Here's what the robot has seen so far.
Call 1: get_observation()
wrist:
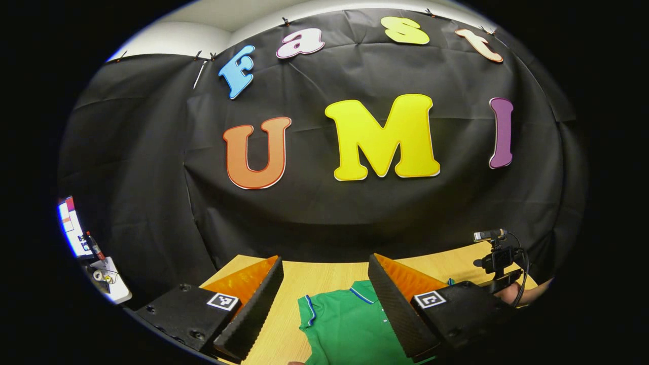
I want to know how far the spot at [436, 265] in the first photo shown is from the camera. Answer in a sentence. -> I'd say 355 mm.
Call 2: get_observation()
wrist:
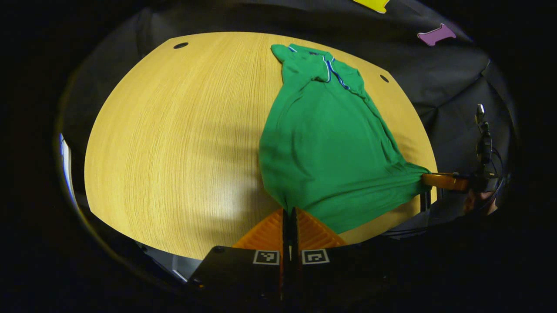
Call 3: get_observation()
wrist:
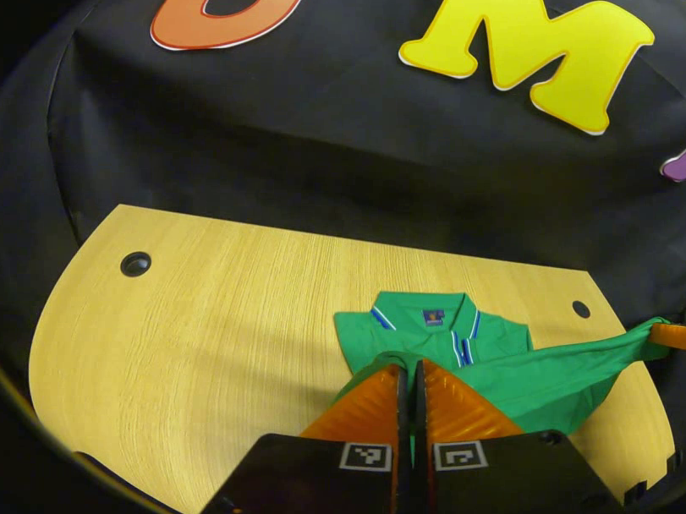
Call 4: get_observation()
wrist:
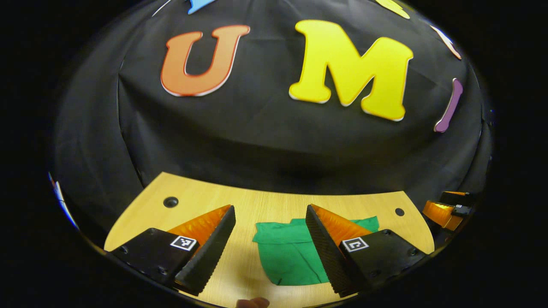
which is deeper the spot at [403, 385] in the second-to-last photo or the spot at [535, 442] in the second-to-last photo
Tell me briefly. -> Probably the spot at [403, 385] in the second-to-last photo.
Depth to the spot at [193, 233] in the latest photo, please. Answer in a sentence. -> I'd say 67 mm.
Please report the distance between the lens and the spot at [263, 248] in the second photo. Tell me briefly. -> Maybe 71 mm.
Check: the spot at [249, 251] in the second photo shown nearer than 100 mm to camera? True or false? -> true
